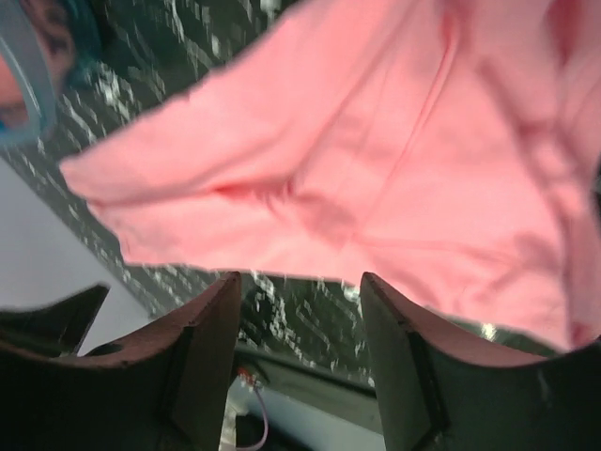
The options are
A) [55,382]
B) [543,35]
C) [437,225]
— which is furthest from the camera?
[437,225]

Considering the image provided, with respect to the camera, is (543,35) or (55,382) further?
(543,35)

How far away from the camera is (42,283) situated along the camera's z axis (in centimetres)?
75.5

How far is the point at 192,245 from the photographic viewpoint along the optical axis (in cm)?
44.6

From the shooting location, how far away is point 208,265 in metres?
0.455

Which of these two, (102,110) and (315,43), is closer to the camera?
(315,43)

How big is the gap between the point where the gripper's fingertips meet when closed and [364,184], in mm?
113

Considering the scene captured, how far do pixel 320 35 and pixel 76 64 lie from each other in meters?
0.239

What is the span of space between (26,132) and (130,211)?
19.5 cm

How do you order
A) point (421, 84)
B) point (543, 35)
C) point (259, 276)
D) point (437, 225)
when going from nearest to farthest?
point (543, 35) → point (421, 84) → point (437, 225) → point (259, 276)

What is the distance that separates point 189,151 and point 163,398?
0.281 m

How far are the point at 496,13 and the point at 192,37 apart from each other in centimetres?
18.8

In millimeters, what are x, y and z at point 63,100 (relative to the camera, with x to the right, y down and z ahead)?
(-265, -142, 400)

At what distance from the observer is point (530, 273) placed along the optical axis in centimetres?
21.4

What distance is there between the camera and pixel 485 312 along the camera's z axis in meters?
0.249

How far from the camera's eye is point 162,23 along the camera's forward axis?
253 mm

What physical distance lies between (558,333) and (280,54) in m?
0.231

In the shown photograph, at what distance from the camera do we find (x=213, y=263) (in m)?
0.444

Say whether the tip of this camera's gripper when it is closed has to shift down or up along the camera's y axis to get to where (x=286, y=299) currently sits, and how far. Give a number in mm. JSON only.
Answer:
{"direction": "down", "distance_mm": 63}

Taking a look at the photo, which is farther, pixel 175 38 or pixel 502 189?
pixel 175 38

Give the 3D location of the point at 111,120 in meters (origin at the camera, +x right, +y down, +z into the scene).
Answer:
(-0.200, -0.113, 0.377)

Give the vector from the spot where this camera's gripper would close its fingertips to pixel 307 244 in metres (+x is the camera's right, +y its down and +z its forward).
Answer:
(0.005, -0.006, 0.172)

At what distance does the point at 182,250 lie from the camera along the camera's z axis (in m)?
0.471

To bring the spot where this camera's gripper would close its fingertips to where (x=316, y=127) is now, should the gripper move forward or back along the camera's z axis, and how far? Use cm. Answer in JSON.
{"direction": "forward", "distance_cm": 8.0}

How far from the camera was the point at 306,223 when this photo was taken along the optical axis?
0.299m

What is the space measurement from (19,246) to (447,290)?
814 mm

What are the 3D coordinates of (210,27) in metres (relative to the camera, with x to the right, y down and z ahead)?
(-0.060, -0.130, 0.234)
